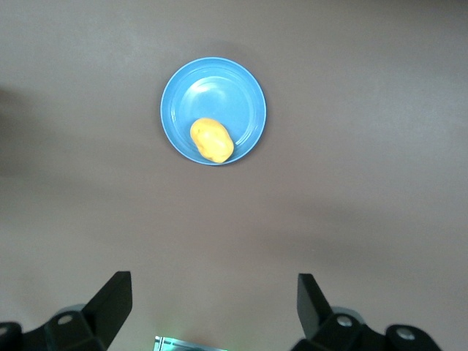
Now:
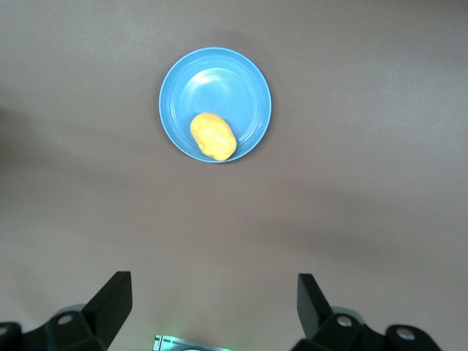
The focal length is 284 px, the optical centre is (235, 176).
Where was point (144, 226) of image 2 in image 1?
[145, 227]
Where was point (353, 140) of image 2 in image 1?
[344, 142]
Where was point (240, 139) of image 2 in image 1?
[237, 142]
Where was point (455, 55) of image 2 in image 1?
[435, 64]
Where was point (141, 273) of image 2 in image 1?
[141, 273]
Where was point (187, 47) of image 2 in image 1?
[187, 57]
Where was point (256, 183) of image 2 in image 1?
[252, 185]
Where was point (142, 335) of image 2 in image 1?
[143, 336]
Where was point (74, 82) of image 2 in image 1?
[80, 90]
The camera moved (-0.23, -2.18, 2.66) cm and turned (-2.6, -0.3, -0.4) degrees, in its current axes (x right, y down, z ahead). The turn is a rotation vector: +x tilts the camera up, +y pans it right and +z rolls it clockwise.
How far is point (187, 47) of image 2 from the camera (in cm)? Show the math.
Same point in image 1: (187, 57)
Lens distortion: small
Without the rotation = (187, 57) rotated by (2.6, 0.3, 0.4) degrees = (188, 41)
Shift in y = 41 - 47 = -6 px, too small to triangulate
Estimated depth ≈ 49.8 cm
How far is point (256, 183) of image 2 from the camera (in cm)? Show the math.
Same point in image 1: (252, 185)
Lens distortion: small
Without the rotation = (252, 185) rotated by (2.6, 0.3, 0.4) degrees = (253, 172)
Shift in y = 172 - 183 = -11 px
Pixels from centre = 172 - 176 = -4 px
Depth = (focal length × move down - pixels from centre × move ahead) / shift = (284 × (-2.18) - (-4) × 2.66) / (-11) = (-619.12 - (-10.64)) / (-11) = -608.48 / (-11) = 55.3 cm
